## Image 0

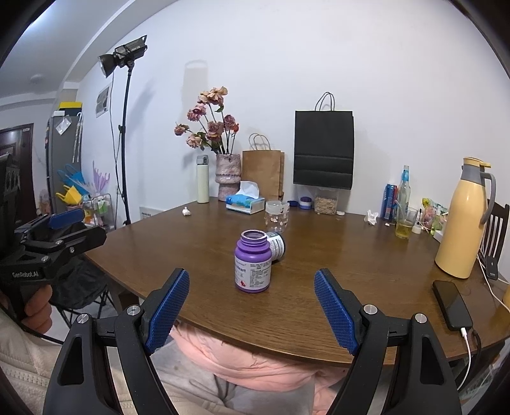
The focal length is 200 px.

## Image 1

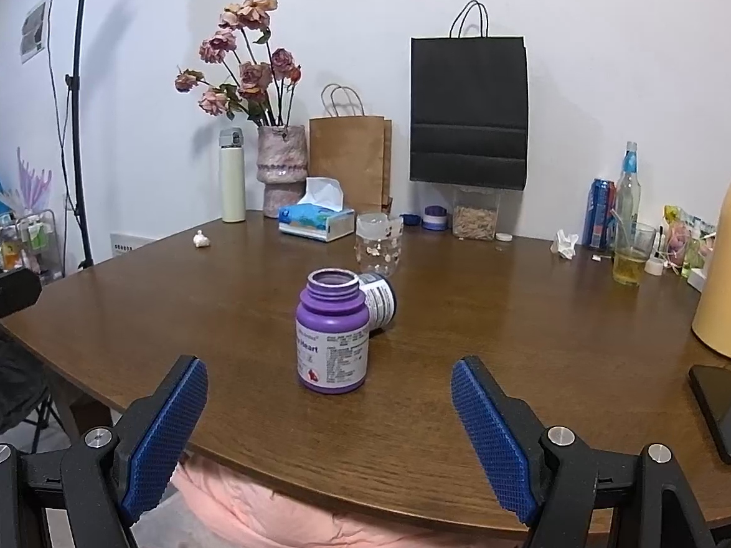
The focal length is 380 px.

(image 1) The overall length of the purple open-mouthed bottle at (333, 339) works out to 11.0cm.
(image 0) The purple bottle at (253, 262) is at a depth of 30.2cm.
